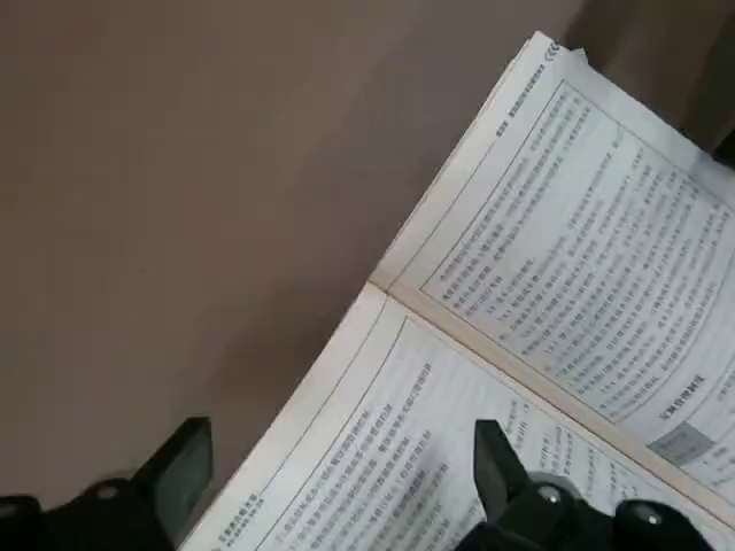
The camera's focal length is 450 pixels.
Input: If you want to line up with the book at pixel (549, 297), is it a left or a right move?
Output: right
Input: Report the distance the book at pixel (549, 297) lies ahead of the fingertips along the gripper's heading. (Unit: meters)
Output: 0.059
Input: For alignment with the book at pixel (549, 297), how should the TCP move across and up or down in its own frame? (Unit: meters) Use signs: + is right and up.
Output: [0.092, 0.036]
